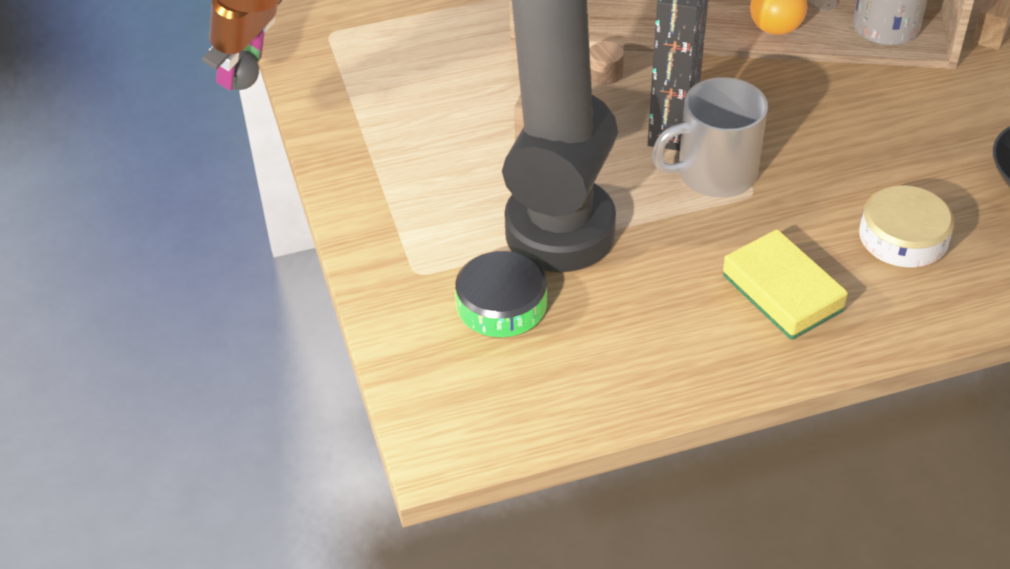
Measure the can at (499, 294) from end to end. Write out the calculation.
Physical size ≈ 8.3 cm
Endpoints: (455, 294), (546, 294)
Size in pixels = 546 − 455 = 91 px
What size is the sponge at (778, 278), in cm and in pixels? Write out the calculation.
Physical size ≈ 10.5 cm
Endpoints: (745, 246), (824, 321)
Size in pixels = √((824 − 745)² + (321 − 246)²) = 109 px
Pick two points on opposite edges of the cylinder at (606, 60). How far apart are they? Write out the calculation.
Physical size ≈ 4.7 cm
Endpoints: (606, 41), (606, 84)
Size in pixels = 84 − 41 = 43 px
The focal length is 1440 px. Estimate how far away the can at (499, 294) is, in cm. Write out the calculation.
Distance = focal length × physical size / size in pixels = 1440 × 8.3 / 91 = 131.3 cm
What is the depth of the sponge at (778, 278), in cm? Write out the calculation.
Distance = focal length × physical size / size in pixels = 1440 × 10.5 / 109 = 138.7 cm
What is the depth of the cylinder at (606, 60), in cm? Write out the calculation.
Distance = focal length × physical size / size in pixels = 1440 × 4.7 / 43 = 157.4 cm
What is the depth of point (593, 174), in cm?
131.0
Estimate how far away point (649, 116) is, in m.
1.475
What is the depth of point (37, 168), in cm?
244.0
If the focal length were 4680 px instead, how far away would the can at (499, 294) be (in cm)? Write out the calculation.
Distance = focal length × physical size / size in pixels = 4680 × 8.3 / 91 = 426.9 cm
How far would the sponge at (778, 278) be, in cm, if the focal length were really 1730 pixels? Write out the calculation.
Distance = focal length × physical size / size in pixels = 1730 × 10.5 / 109 = 166.7 cm
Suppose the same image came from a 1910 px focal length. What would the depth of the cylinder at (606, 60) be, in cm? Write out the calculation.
Distance = focal length × physical size / size in pixels = 1910 × 4.7 / 43 = 208.8 cm
